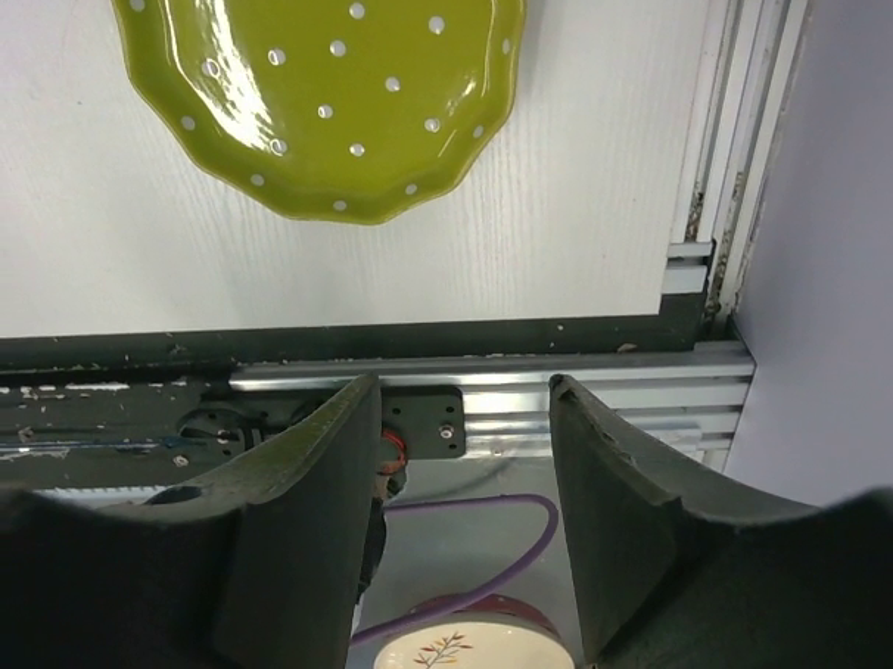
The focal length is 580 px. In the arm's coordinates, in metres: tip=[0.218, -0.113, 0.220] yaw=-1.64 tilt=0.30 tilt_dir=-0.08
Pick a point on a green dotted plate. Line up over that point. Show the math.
Green dotted plate: pixel (342, 90)
Spot straight below the gripper: (464, 153)
Error right in the picture ≈ -0.064 m
Error up in the picture ≈ 0.030 m
Picture right, in the arm's axes = (cos(yaw), sin(yaw)) = (cos(-1.64), sin(-1.64)) = (-0.069, -0.998)
Picture up, in the arm's axes = (-sin(yaw), cos(yaw)) = (0.998, -0.069)
Move = error right × picture right + error up × picture up = -0.064 × (-0.069, -0.998) + 0.030 × (0.998, -0.069) = (0.034, 0.062) m
New position = tip + move = (0.218, -0.113) + (0.034, 0.062) = (0.252, -0.051) m
Length of the move = √(0.034² + 0.062²) = 0.071 m
Lined up before moving (within 0.02 m)? 0.071 ≥ 0.02, so no
